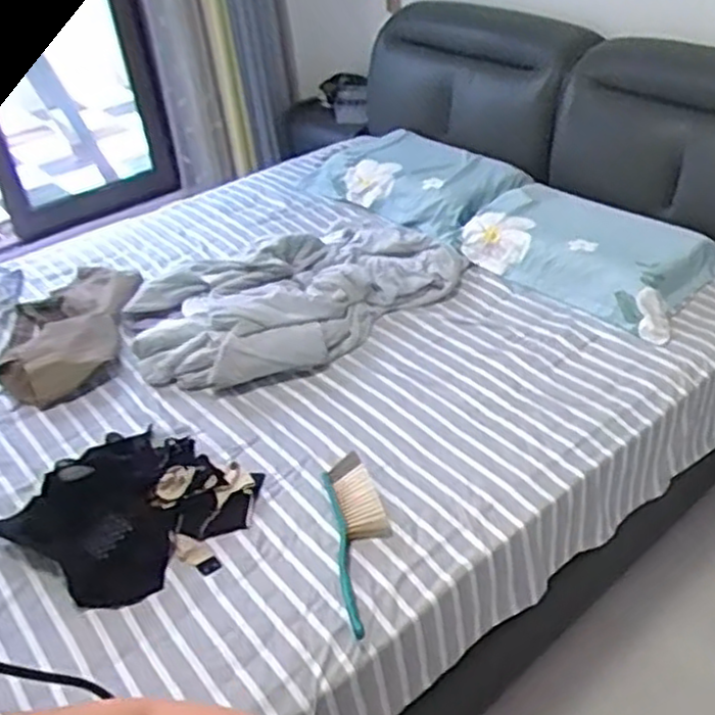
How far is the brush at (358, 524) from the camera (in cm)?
138.2
